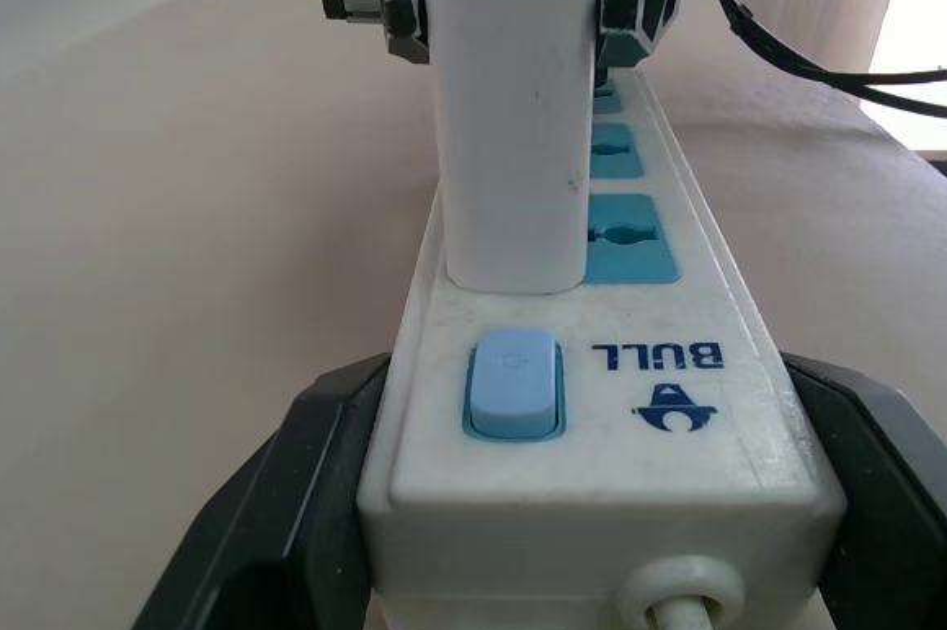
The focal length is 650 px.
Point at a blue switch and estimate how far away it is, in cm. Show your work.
Location: (513, 384)
Endpoints: (467, 384), (560, 384)
Apparent size = 560 - 467 = 93 px
True size ≈ 1.2 cm
Depth = focal length · true size / apparent size = 650 · 1.2 / 93 = 8.4 cm
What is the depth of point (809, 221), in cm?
19.5
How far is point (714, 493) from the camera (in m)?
0.073
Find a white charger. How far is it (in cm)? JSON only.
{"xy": [513, 116], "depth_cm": 8.6}
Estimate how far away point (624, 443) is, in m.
0.079
